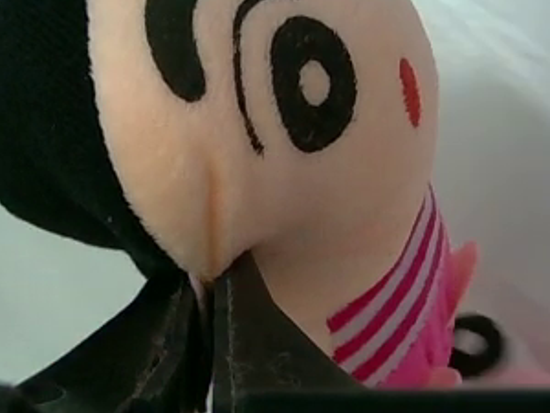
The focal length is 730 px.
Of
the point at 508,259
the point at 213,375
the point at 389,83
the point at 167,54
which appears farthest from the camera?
the point at 508,259

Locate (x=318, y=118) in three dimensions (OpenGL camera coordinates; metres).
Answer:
(0.007, 0.015, -0.126)

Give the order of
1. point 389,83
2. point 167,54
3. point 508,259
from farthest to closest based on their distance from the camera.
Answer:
point 508,259, point 389,83, point 167,54

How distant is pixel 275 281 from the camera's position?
0.136 metres

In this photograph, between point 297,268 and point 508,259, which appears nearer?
point 297,268

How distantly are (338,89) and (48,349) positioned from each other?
0.345 meters

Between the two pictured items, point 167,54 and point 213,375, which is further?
point 167,54

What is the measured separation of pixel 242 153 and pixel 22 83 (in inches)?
1.54

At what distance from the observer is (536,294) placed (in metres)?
0.309

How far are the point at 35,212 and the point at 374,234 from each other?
6.4 cm

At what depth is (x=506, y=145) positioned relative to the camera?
0.312 metres

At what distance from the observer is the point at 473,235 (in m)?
0.319

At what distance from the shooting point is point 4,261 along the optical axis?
0.437 metres

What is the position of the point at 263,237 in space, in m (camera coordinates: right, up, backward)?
(-0.002, -0.005, -0.126)

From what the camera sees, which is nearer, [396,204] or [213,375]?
[213,375]

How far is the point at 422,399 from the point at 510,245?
29.3 centimetres

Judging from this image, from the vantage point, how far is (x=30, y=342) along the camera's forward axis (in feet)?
1.411

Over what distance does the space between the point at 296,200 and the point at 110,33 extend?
1.66 inches

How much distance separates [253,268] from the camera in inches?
4.79

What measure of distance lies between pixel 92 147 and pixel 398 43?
6.1cm

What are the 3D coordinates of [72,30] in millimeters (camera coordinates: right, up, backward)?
(-33, 28, -114)

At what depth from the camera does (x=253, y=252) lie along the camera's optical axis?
128 millimetres

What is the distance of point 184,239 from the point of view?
4.58 inches
